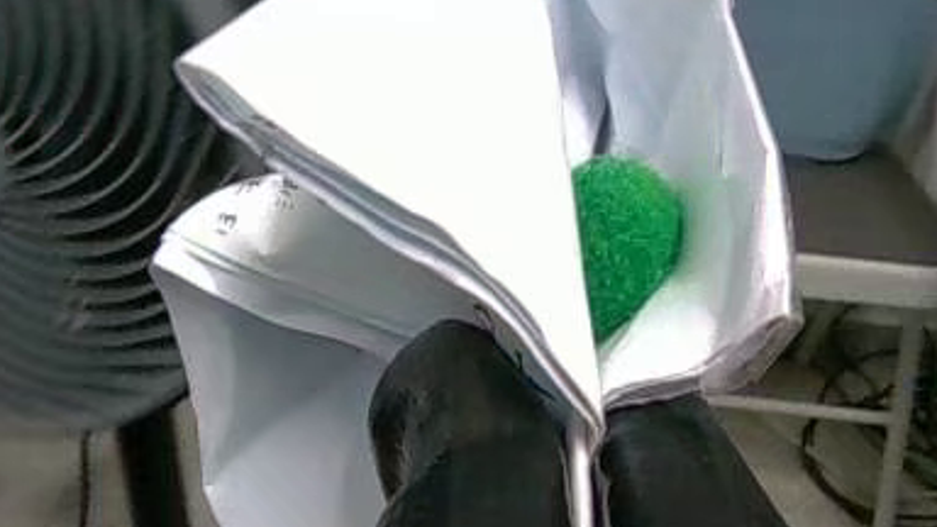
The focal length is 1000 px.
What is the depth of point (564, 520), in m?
0.066
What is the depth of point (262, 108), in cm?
8.5
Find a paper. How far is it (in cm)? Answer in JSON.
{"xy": [518, 25], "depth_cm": 9.7}
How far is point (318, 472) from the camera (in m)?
0.120
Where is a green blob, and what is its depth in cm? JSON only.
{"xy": [628, 208], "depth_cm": 9.9}
